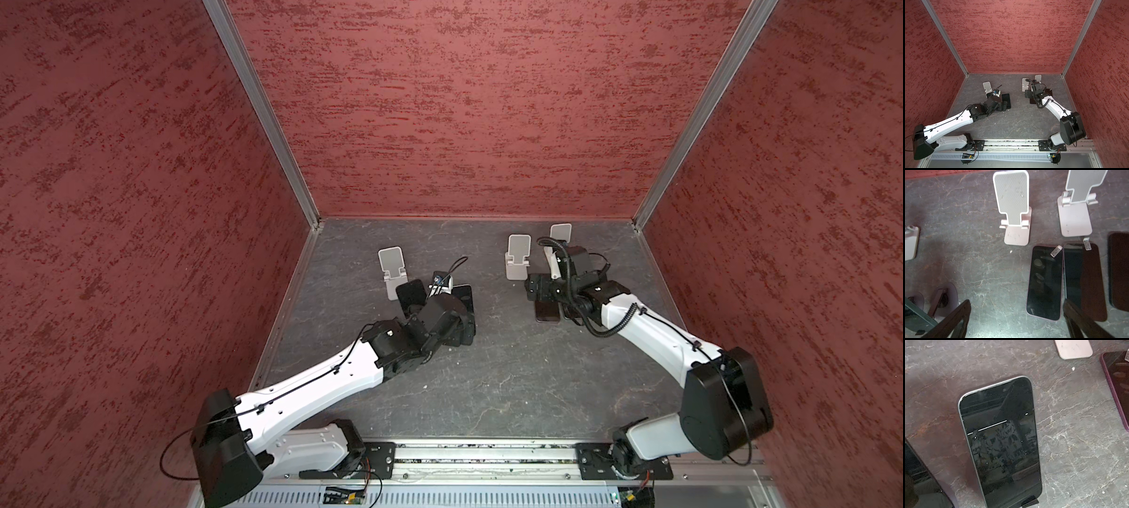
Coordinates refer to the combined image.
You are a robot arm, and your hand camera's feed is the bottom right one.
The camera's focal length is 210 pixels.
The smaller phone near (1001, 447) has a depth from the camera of 20.3 cm.
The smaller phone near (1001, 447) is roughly 6.9 cm across.
